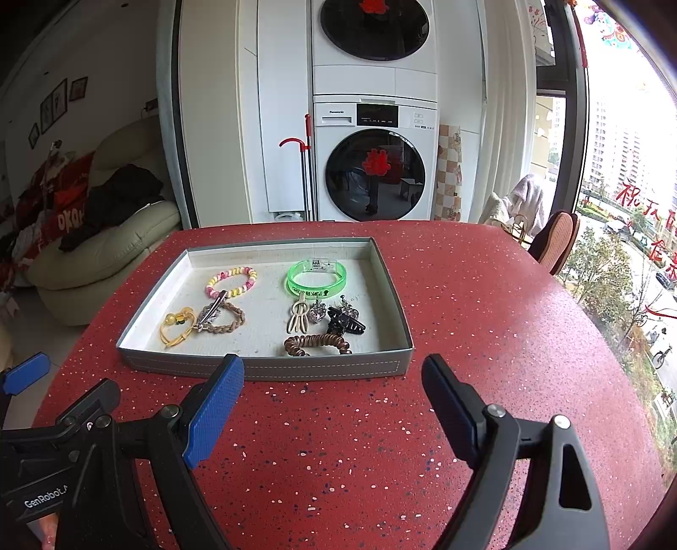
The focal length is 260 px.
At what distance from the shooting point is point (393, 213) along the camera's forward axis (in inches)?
50.90

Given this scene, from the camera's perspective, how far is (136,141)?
101.9 cm

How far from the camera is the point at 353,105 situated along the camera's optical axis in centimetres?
97.4

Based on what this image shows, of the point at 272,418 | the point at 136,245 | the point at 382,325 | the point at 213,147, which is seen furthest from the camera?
the point at 213,147

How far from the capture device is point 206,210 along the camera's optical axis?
101.0 centimetres

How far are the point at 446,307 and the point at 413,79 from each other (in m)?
1.170

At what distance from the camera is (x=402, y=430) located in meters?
0.177

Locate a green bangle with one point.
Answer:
(316, 277)

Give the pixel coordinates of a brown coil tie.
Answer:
[317,344]

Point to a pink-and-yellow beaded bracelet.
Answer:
(232,281)

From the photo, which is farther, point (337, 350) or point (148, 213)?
point (148, 213)

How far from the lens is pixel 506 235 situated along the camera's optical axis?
468 mm

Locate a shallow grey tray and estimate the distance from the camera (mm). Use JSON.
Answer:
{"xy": [271, 368], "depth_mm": 205}

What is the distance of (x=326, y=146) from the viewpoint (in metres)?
1.099

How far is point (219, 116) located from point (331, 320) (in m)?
0.966

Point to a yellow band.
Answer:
(176, 326)

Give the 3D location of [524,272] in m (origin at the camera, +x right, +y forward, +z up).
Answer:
(0.325, 0.351, 0.028)

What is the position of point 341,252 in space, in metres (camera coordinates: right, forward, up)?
(0.014, 0.379, 0.053)

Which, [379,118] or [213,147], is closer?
[213,147]

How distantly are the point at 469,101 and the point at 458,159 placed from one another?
398mm

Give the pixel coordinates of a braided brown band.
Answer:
(224, 320)

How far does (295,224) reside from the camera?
512mm

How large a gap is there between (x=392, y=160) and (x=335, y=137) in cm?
29.5
